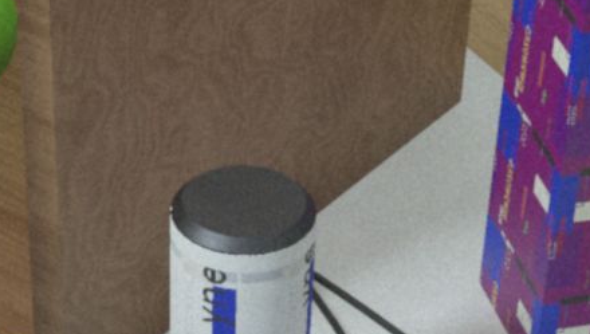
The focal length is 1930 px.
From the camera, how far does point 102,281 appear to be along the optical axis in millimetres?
782

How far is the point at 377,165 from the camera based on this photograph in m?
0.953

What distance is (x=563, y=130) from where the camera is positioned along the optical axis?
2.486 feet

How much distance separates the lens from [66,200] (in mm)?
740

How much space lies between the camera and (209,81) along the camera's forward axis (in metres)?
0.795

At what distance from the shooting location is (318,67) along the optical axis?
0.867 meters

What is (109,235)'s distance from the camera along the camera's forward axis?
77.4 centimetres

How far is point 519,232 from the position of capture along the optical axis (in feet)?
2.689
